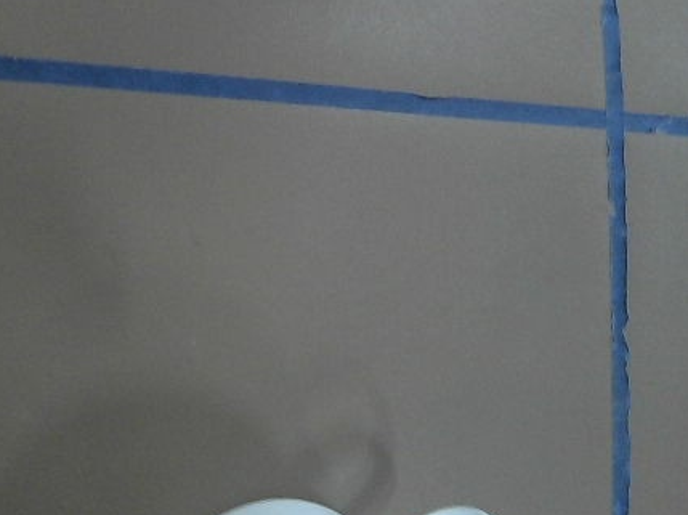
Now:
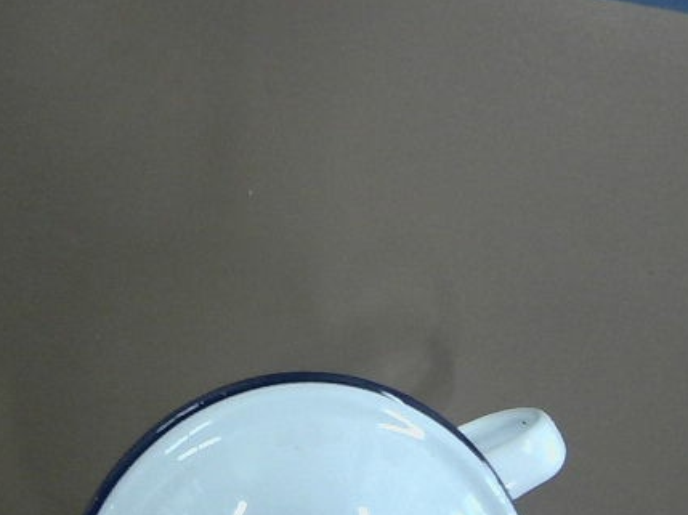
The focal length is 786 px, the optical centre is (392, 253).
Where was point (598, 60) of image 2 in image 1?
[479, 175]
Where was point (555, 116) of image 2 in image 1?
[449, 229]
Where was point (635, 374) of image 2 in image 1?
[539, 437]
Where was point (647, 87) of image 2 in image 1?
[520, 193]
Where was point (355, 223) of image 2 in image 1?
[292, 353]
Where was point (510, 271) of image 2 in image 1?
[430, 371]
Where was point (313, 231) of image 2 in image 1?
[257, 366]
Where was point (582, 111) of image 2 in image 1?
[471, 222]
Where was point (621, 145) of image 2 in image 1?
[505, 246]
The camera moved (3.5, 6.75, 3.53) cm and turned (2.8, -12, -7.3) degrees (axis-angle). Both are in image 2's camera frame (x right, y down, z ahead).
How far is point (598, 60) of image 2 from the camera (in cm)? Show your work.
In image 1: (479, 175)
Lens distortion: small
Without the rotation = (479, 175) rotated by (-2.8, 12, 7.3) degrees = (659, 234)
Disparity in y = 234 - 60 = 174 px
Pixels from centre = 234 - 253 = -19 px
Depth = (focal length * move down - pixels from centre * move ahead) / disparity = (786 * 6.75 - (-19) * 3.53) / 174 = (5305.5 - (-67.07)) / 174 = 5372.57 / 174 = 30.9 cm
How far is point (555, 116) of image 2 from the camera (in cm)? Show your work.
In image 1: (449, 229)
Lens distortion: small
Without the rotation = (449, 229) rotated by (-2.8, 12, 7.3) degrees = (619, 286)
Disparity in y = 286 - 116 = 170 px
Pixels from centre = 286 - 253 = 33 px
Depth = (focal length * move down - pixels from centre * move ahead) / disparity = (786 * 6.75 - 33 * 3.53) / 170 = (5305.5 - 116.49) / 170 = 5189.01 / 170 = 30.5 cm
